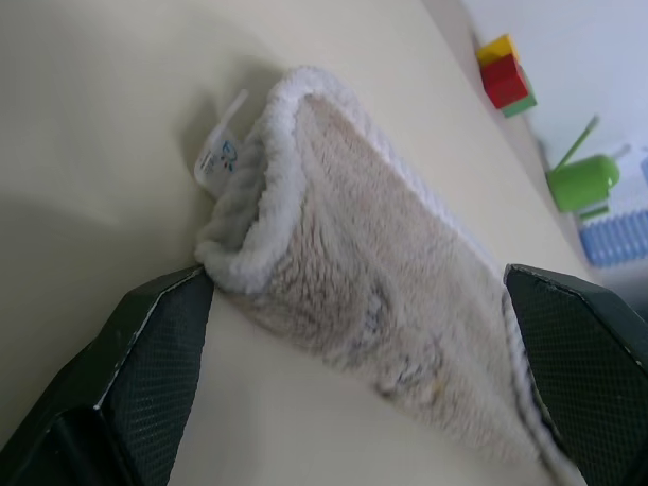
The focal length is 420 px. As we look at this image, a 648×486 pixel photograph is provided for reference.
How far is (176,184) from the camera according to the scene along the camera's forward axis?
0.098 m

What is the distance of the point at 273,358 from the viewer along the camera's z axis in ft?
0.333

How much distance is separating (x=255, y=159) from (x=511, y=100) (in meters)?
0.483

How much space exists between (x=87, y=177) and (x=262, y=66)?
7.5 centimetres

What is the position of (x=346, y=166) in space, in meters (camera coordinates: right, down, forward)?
(0.007, -0.026, 0.141)

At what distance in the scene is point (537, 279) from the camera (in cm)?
8.9

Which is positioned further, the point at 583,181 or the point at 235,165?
the point at 583,181

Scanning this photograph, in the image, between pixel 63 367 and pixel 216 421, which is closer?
pixel 63 367

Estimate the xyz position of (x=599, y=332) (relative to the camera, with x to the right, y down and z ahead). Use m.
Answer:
(0.044, 0.014, 0.067)

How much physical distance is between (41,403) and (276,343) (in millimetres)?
53

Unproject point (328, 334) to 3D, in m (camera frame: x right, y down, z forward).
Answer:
(0.001, 0.024, 0.109)

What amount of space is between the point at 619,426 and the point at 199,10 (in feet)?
0.464

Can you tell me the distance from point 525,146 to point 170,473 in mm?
651

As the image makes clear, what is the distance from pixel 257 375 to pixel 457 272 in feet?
0.379

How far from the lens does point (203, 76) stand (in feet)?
0.380

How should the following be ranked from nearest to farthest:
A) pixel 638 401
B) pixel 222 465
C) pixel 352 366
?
pixel 638 401
pixel 222 465
pixel 352 366

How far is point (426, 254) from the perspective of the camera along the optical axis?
0.552 feet

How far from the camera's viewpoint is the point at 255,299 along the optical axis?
0.097 m

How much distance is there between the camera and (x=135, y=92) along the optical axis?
0.324 ft

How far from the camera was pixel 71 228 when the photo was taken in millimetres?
79

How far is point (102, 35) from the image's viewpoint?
97mm

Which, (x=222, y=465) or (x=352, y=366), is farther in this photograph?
(x=352, y=366)

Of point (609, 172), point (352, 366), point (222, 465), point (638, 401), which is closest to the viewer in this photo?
point (638, 401)
